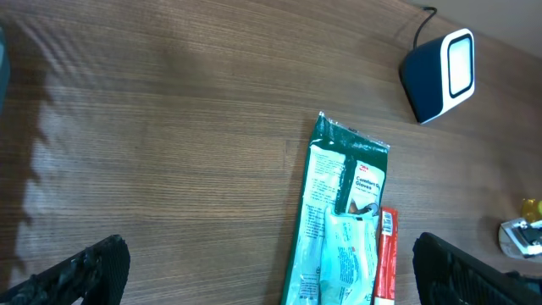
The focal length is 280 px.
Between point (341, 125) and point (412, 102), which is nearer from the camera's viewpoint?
point (341, 125)

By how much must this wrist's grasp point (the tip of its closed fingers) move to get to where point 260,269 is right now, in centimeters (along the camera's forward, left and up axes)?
(22.0, 1.3, -10.0)

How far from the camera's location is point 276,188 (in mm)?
338

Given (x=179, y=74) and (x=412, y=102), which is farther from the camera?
(x=412, y=102)

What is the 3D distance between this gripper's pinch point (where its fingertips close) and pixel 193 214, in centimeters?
21.9

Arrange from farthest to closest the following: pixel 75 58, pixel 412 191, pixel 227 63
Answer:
pixel 412 191 → pixel 227 63 → pixel 75 58

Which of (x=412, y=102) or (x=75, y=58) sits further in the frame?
(x=412, y=102)

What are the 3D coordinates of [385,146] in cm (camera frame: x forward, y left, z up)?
(41.4, -17.1, 1.1)

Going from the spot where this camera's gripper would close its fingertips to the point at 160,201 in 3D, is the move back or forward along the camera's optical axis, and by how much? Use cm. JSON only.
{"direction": "forward", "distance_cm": 18.8}

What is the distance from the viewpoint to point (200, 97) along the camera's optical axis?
0.317 m

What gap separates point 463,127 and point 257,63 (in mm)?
417

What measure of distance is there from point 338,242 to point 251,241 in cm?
10.1

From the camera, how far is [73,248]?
0.248 meters

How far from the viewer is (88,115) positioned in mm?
268

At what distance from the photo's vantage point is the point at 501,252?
503 mm

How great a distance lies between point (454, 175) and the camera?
48.1cm

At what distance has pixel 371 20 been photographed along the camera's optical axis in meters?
0.453

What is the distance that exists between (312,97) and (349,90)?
0.223ft

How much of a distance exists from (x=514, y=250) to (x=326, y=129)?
1.406 ft

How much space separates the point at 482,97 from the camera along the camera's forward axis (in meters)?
0.555

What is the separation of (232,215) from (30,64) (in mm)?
245

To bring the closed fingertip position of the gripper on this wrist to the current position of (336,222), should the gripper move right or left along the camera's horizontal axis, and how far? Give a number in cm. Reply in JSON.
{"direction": "right", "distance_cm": 7.7}

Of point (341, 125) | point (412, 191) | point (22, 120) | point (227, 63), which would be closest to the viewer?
point (22, 120)

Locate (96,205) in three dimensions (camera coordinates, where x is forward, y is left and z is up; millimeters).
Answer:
(260, 168, -50)

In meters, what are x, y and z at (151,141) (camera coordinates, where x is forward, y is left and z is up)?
(0.288, 0.128, 0.012)

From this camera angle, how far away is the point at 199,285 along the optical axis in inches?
11.27

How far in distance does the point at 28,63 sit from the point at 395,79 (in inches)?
18.82
